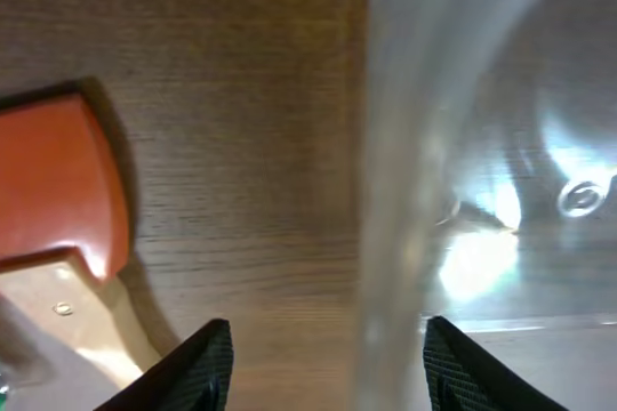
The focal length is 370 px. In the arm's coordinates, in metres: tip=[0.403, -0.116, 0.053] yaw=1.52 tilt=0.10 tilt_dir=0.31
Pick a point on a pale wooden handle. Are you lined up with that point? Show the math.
Pale wooden handle: pixel (80, 309)
Where the gripper would land: (324, 208)
Gap right in the picture ~ -0.101 m
Gap up in the picture ~ -0.039 m
Picture right, in the arm's axes = (cos(yaw), sin(yaw)) = (cos(1.52), sin(1.52)) = (0.051, 0.999)
Picture up, in the arm's axes = (-sin(yaw), cos(yaw)) = (-0.999, 0.051)
Move = gap right * picture right + gap up * picture up = -0.101 * (0.051, 0.999) + (-0.039) * (-0.999, 0.051) = (0.034, -0.103) m
Goal = tip + move = (0.403, -0.116) + (0.034, -0.103) = (0.437, -0.219) m
Length of the move = sqrt(0.034**2 + (-0.103)**2) = 0.108 m
Lined up (within 0.02 m)? 0.108 >= 0.02, so no
